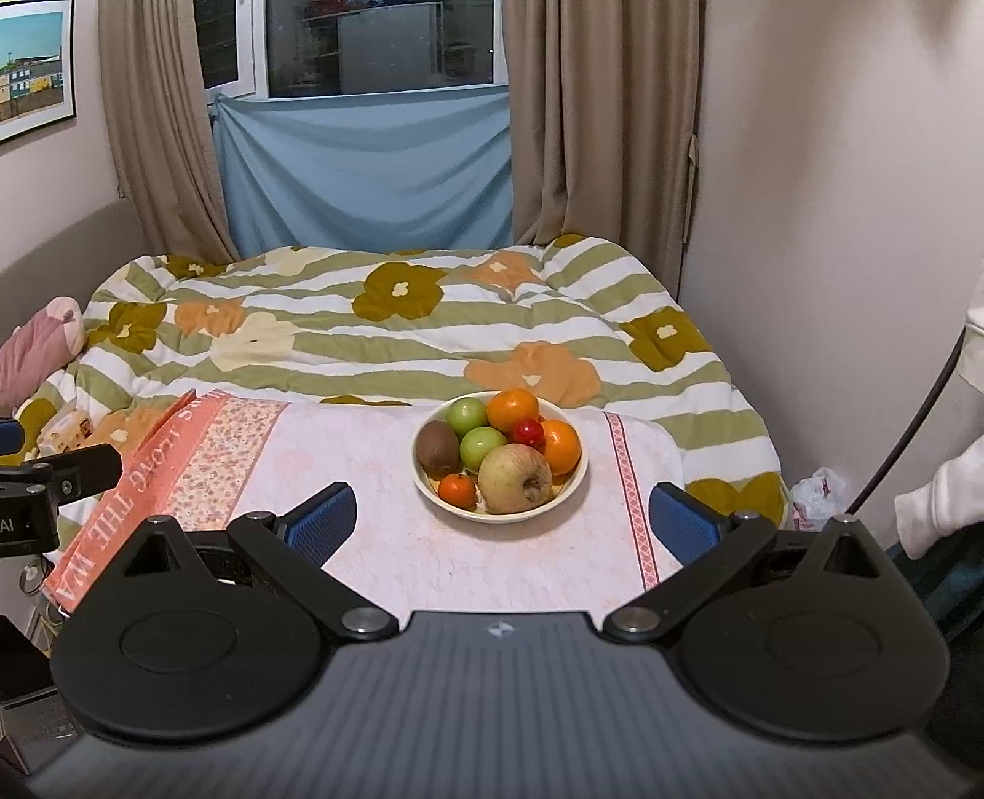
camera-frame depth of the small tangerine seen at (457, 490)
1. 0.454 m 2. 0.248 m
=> 1
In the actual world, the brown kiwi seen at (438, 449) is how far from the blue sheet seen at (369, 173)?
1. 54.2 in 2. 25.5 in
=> 1
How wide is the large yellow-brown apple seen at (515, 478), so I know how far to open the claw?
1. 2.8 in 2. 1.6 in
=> 1
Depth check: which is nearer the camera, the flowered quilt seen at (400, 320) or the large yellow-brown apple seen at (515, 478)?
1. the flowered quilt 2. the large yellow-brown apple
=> 2
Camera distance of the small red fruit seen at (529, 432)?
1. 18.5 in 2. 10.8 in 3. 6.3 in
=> 1
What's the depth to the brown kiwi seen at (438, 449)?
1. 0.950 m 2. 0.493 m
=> 2
